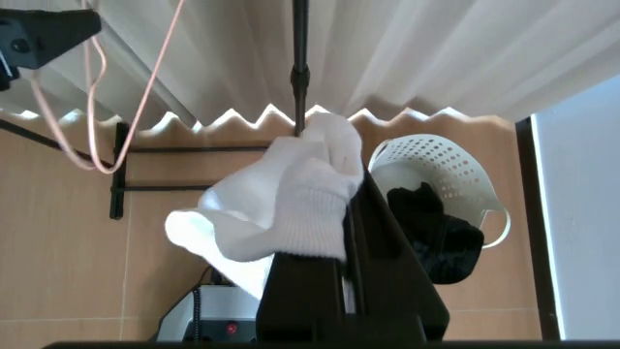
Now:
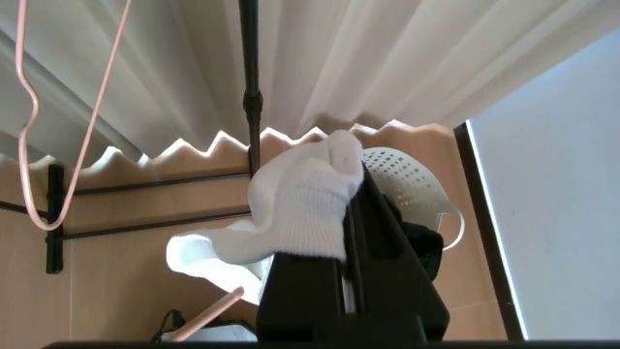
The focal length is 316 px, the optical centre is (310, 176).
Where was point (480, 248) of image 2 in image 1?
[527, 252]
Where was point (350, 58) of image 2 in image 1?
[406, 38]
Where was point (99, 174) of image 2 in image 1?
[158, 136]
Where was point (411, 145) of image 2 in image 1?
[464, 136]
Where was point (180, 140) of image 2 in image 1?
[231, 110]
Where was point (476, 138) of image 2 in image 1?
[539, 134]
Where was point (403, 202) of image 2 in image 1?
[447, 194]
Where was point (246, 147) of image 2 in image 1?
[293, 123]
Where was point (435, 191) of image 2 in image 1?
[483, 186]
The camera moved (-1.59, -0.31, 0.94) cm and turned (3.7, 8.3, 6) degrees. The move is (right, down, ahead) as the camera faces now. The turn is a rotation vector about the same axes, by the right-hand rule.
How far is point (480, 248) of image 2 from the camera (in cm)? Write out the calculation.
Match in image 1: (527, 252)
Lens distortion: small
Without the rotation = (527, 252) rotated by (-3.7, -8.3, -6) degrees = (475, 247)
Parallax in x = 475 − 480 = -5 px, too small to triangulate
Depth ≈ 143.0 cm
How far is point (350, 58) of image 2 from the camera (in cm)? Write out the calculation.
Match in image 1: (406, 38)
Lens distortion: small
Without the rotation = (406, 38) rotated by (-3.7, -8.3, -6) degrees = (343, 59)
Parallax in x = 343 − 350 = -7 px, too small to triangulate
Depth ≈ 86.9 cm
